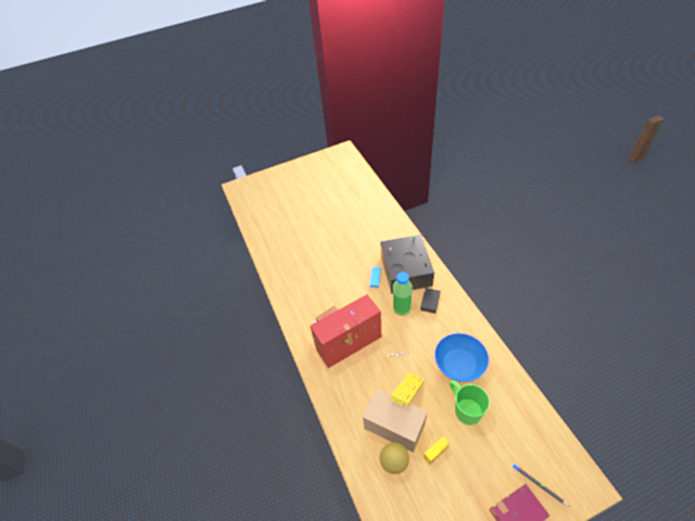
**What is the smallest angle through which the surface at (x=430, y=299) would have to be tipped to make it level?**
About 0 degrees.

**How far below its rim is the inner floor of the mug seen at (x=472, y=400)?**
About 2.8 inches.

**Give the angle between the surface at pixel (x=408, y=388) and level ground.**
About 41 degrees.

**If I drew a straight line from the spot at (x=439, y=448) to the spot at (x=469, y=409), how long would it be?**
About 5.4 inches.

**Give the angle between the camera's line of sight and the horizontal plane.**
About 51 degrees.

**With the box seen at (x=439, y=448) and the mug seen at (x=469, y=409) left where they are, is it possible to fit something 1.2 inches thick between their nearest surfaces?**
Yep.

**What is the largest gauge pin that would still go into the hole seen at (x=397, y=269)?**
About 1.5 inches.

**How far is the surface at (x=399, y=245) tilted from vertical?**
About 90 degrees.

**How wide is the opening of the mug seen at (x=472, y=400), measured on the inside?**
About 2.9 inches.

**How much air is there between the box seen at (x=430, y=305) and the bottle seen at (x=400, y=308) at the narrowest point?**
About 1.0 inches.

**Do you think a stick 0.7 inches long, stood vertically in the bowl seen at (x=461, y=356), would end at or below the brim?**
Yep.

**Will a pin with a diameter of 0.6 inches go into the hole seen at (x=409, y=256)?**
Yep.

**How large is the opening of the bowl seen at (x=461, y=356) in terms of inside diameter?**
About 5.1 inches.

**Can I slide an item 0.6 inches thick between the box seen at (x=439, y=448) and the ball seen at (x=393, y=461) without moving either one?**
Yep.

